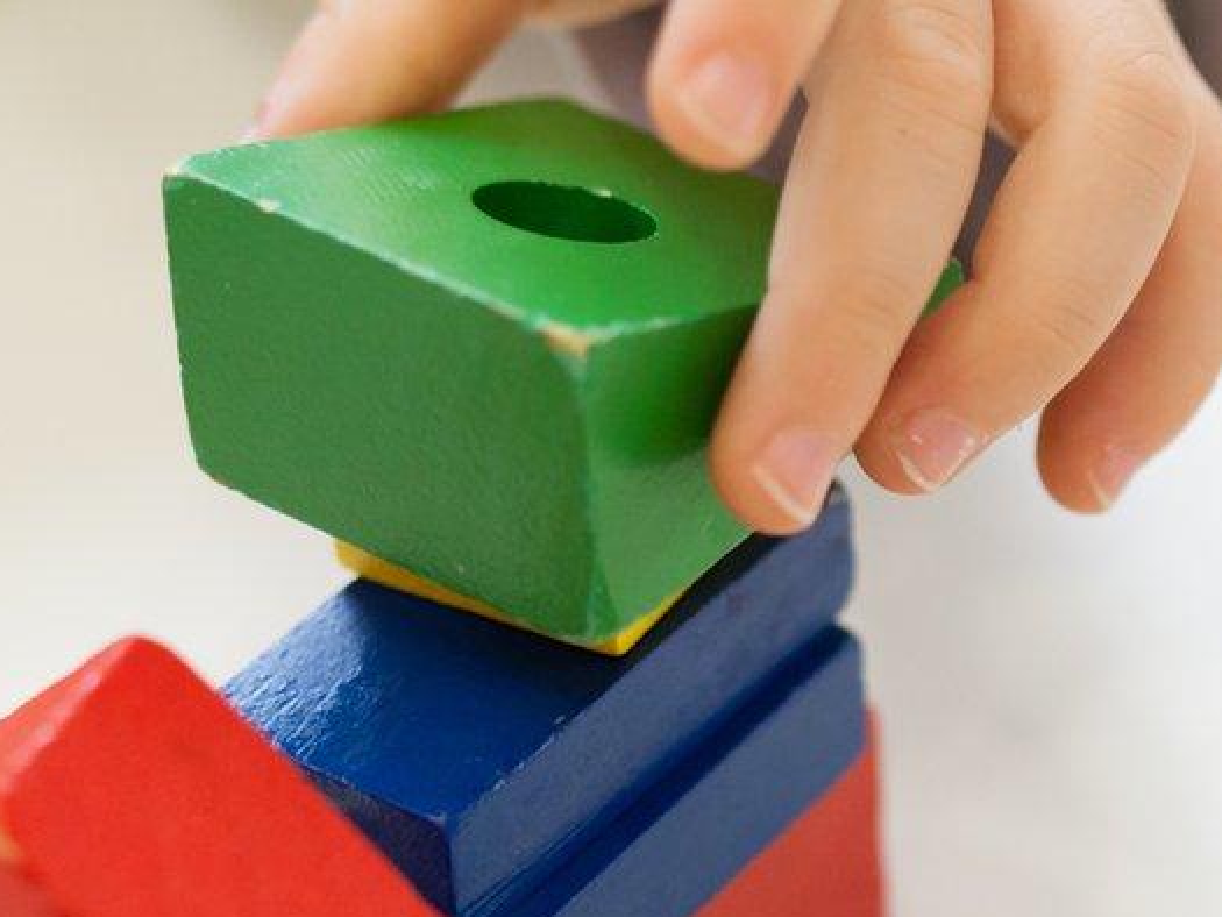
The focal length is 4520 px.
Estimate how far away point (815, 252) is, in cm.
30.1
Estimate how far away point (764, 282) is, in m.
0.30
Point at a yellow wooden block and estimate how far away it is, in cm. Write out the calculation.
Location: (464, 603)
Edge pixels: (334, 552), (641, 641)
Size in pixels = √((641 - 334)² + (641 - 552)²) = 320 px
True size ≈ 2.3 cm
Distance = focal length · true size / size in pixels = 4520 · 2.3 / 320 = 32.5 cm
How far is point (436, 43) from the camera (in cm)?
34.7
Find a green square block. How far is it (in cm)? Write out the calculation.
Location: (475, 347)
Edge pixels: (168, 245), (708, 427)
Size in pixels = √((708 - 168)² + (427 - 245)²) = 570 px
True size ≈ 3.8 cm
Distance = focal length · true size / size in pixels = 4520 · 3.8 / 570 = 30.1 cm
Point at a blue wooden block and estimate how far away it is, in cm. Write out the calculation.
Location: (522, 711)
Edge pixels: (308, 771), (839, 608)
Size in pixels = √((839 - 308)² + (771 - 608)²) = 555 px
True size ≈ 3.9 cm
Distance = focal length · true size / size in pixels = 4520 · 3.9 / 555 = 31.8 cm
